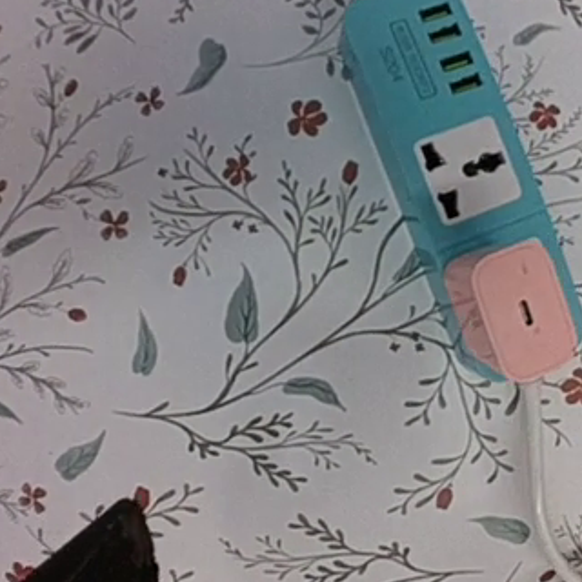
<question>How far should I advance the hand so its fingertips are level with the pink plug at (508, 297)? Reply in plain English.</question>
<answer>It's 9.9 centimetres.</answer>
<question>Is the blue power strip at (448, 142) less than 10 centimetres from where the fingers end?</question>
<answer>No.</answer>
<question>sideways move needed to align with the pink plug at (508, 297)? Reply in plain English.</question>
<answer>3.7 centimetres right, approximately.</answer>
